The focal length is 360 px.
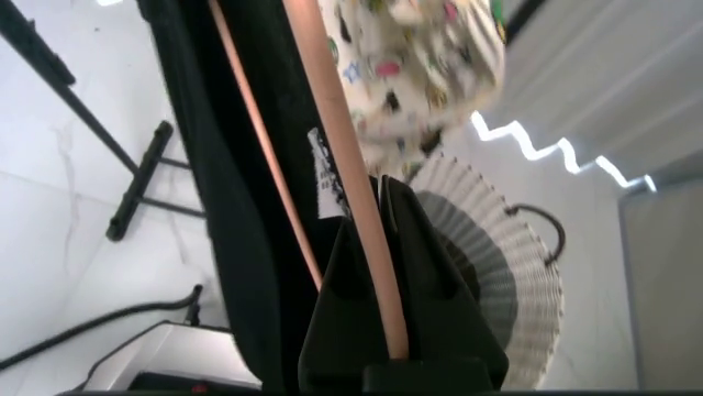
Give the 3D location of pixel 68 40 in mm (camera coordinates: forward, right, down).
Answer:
(1186, -947, -527)

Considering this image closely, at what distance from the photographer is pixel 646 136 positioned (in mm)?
1182

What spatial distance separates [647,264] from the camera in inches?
49.29

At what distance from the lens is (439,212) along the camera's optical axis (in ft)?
3.215

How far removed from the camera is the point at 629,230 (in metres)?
1.350

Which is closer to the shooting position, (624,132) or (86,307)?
(86,307)

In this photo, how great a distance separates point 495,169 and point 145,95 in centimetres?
127.9

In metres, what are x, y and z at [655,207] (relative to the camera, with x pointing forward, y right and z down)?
(1.291, 1.164, 0.048)

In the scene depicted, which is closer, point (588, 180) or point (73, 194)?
point (73, 194)

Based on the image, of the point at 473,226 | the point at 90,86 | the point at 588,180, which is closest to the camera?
the point at 473,226

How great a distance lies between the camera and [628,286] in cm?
128.2

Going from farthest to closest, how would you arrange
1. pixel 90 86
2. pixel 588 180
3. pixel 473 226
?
pixel 588 180, pixel 90 86, pixel 473 226

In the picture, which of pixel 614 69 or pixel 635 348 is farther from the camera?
pixel 635 348

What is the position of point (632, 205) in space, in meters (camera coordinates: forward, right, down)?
(1.374, 1.144, 0.041)

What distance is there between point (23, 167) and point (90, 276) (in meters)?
0.398

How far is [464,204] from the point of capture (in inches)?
35.06

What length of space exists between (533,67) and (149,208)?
4.130 ft

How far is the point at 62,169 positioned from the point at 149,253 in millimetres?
377

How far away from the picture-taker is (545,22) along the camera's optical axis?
0.937 meters

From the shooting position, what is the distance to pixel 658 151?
4.004ft

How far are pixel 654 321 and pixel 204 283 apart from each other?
149.5 cm

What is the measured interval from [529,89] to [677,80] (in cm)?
37.7

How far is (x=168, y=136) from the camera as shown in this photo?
1.147m
